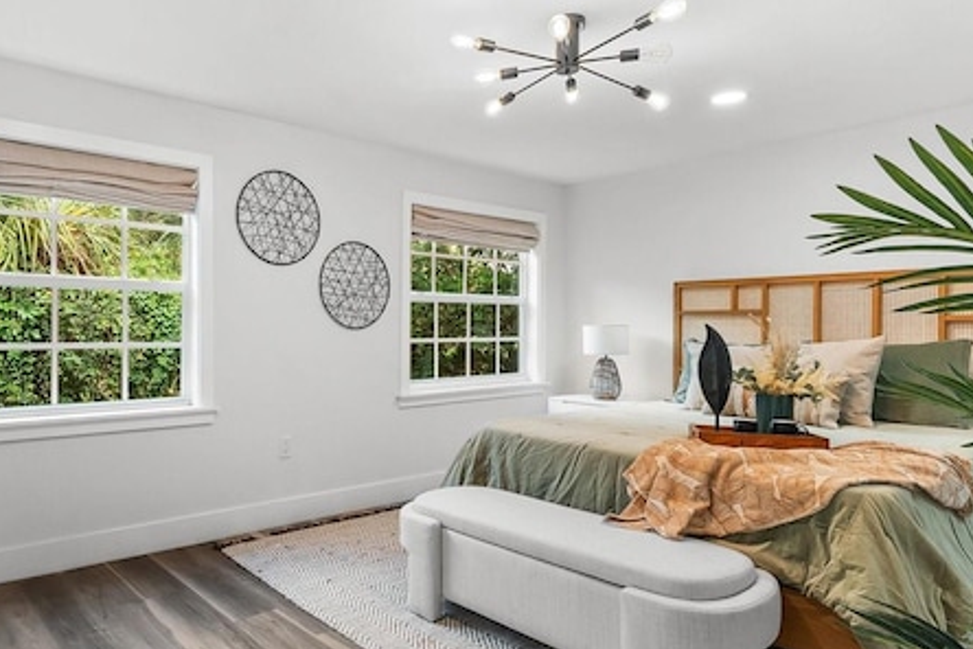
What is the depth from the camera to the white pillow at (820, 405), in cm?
334.4
